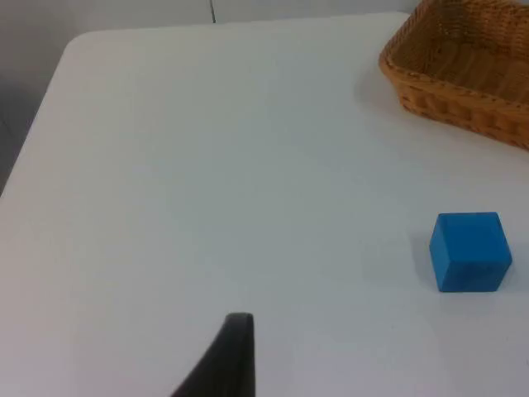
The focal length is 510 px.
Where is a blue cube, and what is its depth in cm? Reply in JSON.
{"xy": [469, 252], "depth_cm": 40.8}
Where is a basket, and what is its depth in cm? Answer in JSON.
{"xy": [463, 91], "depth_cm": 51.3}
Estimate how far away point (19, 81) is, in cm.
81.6
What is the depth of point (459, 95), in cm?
51.3
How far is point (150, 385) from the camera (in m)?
0.405
